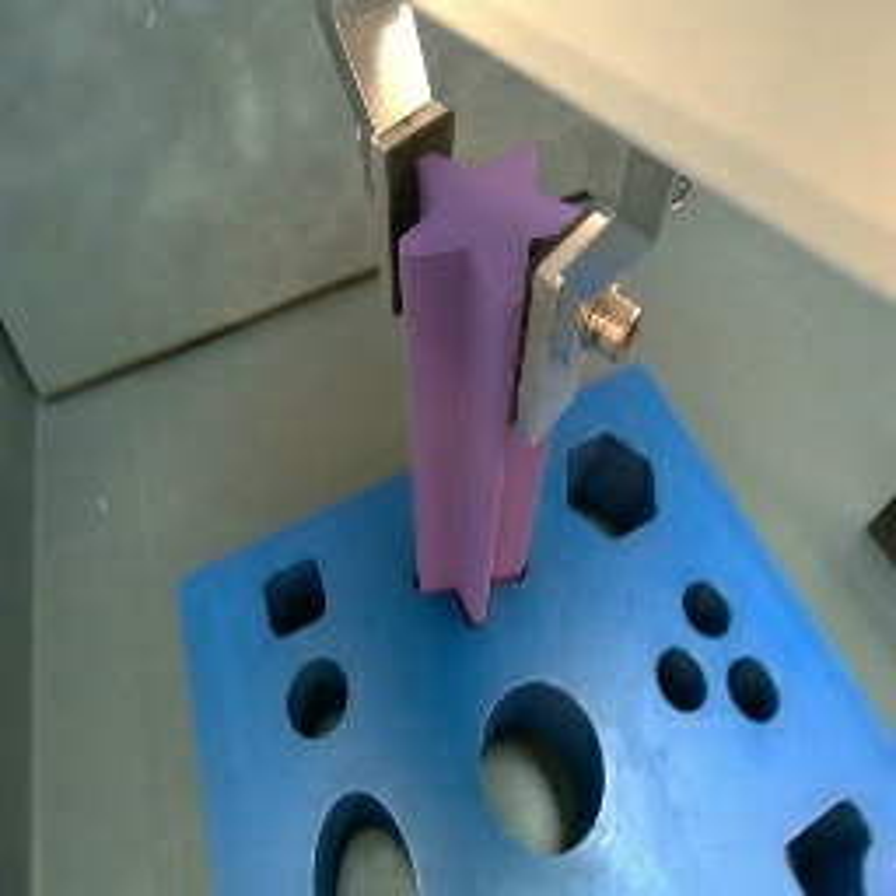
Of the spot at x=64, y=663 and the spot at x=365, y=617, the spot at x=64, y=663 is lower.
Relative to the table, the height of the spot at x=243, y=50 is 3.8 inches.
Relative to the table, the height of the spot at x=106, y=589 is 0.0 inches.
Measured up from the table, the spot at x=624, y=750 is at 2.0 inches.
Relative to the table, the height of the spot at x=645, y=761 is 2.0 inches.
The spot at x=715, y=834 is 2.0 inches above the table.
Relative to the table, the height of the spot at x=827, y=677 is 2.0 inches.
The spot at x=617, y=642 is 2.0 inches above the table.
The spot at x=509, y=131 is 1.6 inches above the table.
